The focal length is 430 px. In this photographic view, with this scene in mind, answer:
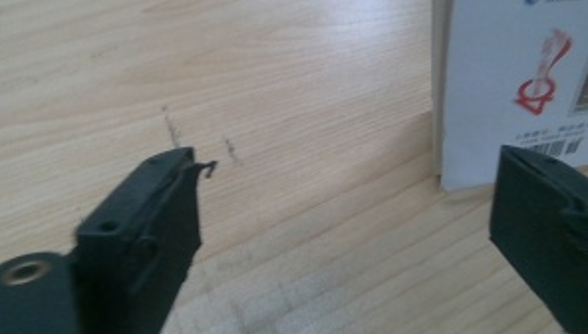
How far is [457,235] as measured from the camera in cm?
16.0

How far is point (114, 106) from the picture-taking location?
0.666 feet

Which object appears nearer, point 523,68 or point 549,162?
point 549,162

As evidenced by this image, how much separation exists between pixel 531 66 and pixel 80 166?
0.574 ft

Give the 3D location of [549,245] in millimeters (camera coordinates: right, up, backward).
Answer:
(49, -15, -81)

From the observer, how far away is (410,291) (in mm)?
149

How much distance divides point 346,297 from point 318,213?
3.3 centimetres

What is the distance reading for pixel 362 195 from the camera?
0.561 ft

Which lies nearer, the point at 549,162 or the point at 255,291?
the point at 549,162

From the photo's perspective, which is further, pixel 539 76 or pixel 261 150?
pixel 261 150

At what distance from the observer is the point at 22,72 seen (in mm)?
219

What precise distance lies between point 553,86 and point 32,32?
25.5 cm

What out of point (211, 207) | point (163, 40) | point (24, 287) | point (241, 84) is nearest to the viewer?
point (24, 287)

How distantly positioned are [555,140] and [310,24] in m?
0.14

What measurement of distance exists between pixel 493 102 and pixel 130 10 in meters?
0.20

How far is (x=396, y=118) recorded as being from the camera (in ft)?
0.64

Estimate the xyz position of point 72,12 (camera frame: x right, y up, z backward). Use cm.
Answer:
(-12.8, 8.9, -24.7)

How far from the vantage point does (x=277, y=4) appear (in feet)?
0.81

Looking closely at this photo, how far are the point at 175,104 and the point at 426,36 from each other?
5.28 inches

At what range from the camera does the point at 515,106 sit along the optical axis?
141 mm

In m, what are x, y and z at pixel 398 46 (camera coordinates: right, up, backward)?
(0.054, 0.063, -0.221)

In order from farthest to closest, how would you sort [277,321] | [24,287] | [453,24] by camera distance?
[277,321] > [453,24] > [24,287]

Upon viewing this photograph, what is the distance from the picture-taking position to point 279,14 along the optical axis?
24.0cm
